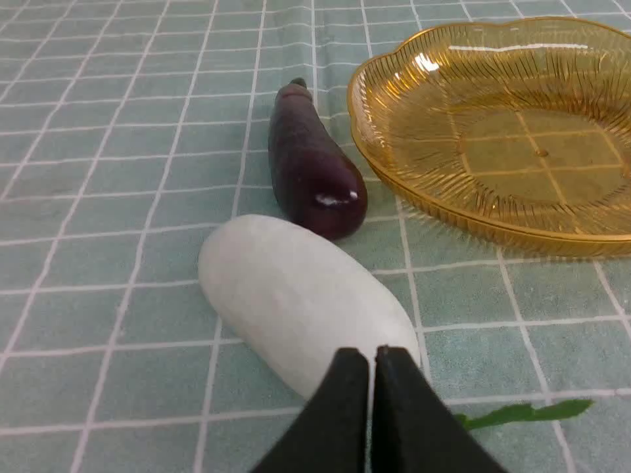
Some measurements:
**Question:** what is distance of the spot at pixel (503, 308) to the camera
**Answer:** About 281 millimeters

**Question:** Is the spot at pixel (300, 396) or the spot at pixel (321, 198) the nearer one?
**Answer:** The spot at pixel (300, 396)

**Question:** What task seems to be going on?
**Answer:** The gripper seems to be reaching for one of the items on the cloth, perhaps to pick it up.

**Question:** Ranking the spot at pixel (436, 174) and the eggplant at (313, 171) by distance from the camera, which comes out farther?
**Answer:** The spot at pixel (436, 174)

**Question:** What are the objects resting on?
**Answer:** A grey-green cloth with a white grid pattern

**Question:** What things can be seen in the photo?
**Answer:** A purple eggplant, a white oblong object, an amber dish, a green leafy-looking piece, a checked cloth and a dark gripper

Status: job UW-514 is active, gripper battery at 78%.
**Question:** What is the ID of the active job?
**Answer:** UW-514

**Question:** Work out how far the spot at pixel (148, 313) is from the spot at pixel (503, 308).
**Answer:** About 172 millimeters

